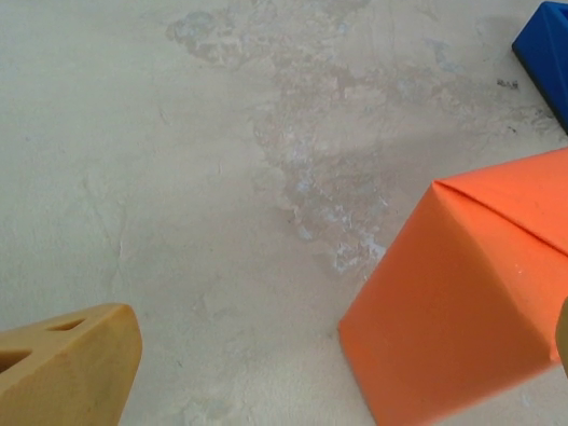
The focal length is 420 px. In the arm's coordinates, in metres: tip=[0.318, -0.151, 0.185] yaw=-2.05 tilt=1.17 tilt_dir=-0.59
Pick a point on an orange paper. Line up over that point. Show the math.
Orange paper: pixel (451, 320)
Going straight down, the gripper lands: below the picture
Gap right in the picture ≈ 0.055 m
Gap up in the picture ≈ 0.022 m
Picture right, in the arm's axes = (cos(yaw), sin(yaw)) = (cos(-2.05), sin(-2.05)) = (-0.461, -0.887)
Picture up, in the arm's axes = (-sin(yaw), cos(yaw)) = (0.887, -0.461)
Move = gap right × picture right + gap up × picture up = 0.055 × (-0.461, -0.887) + 0.022 × (0.887, -0.461) = (-0.006, -0.059) m
Target = tip + move = (0.318, -0.151) + (-0.006, -0.059) = (0.312, -0.210) m
Distance to move = √((-0.006)² + (-0.059)²) = 0.059 m
Already lined up (within 0.02 m)? 0.059 ≥ 0.02, so no
